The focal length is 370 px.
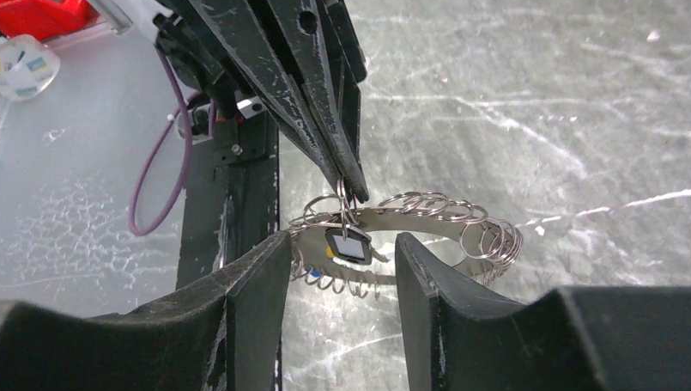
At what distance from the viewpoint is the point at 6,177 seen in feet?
1.893

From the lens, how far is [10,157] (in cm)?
59.5

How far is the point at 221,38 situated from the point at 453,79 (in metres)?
0.336

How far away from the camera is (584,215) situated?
0.327 meters

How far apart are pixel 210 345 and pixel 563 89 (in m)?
0.432

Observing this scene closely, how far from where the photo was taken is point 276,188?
43.1 cm

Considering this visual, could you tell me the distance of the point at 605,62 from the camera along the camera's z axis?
38.7cm

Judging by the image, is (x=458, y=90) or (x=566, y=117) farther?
(x=458, y=90)

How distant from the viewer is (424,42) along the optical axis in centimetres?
46.9

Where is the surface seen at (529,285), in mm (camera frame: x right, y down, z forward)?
(159, 78, 315)

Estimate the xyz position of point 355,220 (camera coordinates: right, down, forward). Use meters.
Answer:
(0.005, 0.011, 0.167)

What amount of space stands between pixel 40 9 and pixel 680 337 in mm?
944

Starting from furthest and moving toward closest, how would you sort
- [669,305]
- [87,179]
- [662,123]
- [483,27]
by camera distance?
[87,179], [483,27], [662,123], [669,305]

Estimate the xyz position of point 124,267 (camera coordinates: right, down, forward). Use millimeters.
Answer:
(-257, 84, 438)

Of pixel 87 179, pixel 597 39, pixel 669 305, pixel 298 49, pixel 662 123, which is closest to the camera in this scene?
pixel 669 305

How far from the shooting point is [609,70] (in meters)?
0.381

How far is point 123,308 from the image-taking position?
41.5 cm

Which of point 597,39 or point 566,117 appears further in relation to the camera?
point 597,39

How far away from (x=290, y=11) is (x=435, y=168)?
266 mm

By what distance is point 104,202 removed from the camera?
49.5 cm

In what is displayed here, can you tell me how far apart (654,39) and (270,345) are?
1.620 ft

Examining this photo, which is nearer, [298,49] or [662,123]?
[298,49]

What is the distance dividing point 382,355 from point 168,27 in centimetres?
36.2
